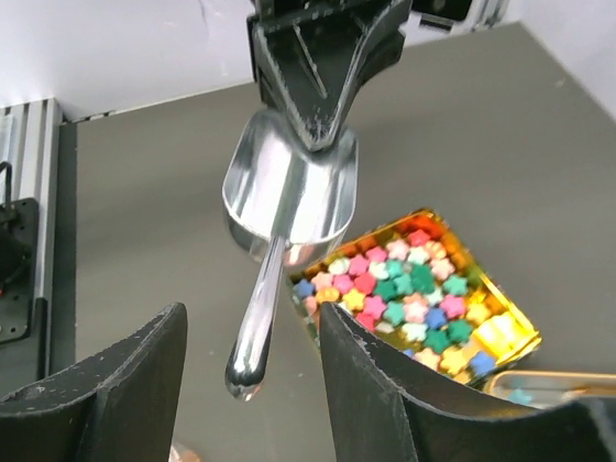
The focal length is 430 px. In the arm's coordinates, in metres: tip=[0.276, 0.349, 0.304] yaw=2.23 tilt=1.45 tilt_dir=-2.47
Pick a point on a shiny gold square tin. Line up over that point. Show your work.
Shiny gold square tin: at (507, 336)
Going straight down, the gripper lands at: (253, 312)
Error right in the picture ~ 0.220 m
Error up in the picture ~ 0.089 m (as if seen from straight overhead; perspective puts the point's pixel below the landing spot)
Picture right, in the arm's axes = (cos(yaw), sin(yaw)) = (cos(2.23), sin(2.23)) = (-0.612, 0.790)
Picture up, in the arm's axes = (-sin(yaw), cos(yaw)) = (-0.790, -0.612)
Move = error right * picture right + error up * picture up = 0.220 * (-0.612, 0.790) + 0.089 * (-0.790, -0.612) = (-0.205, 0.119) m
New position = tip + move = (0.276, 0.349) + (-0.205, 0.119) = (0.071, 0.468) m
Length of the move = sqrt((-0.205)**2 + 0.119**2) = 0.237 m
Lined up before moving (within 0.02 m)? 0.237 >= 0.02, so no
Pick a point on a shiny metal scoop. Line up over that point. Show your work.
Shiny metal scoop: at (289, 196)
Going straight down, the gripper lands at: (253, 312)
Error right in the picture ~ 0.015 m
Error up in the picture ~ 0.070 m
Picture right, in the arm's axes = (cos(yaw), sin(yaw)) = (cos(2.23), sin(2.23)) = (-0.612, 0.790)
Picture up, in the arm's axes = (-sin(yaw), cos(yaw)) = (-0.790, -0.612)
Move = error right * picture right + error up * picture up = 0.015 * (-0.612, 0.790) + 0.070 * (-0.790, -0.612) = (-0.064, -0.031) m
New position = tip + move = (0.276, 0.349) + (-0.064, -0.031) = (0.212, 0.318) m
Length of the move = sqrt((-0.064)**2 + (-0.031)**2) = 0.071 m
Lined up before moving (within 0.02 m)? 0.071 >= 0.02, so no
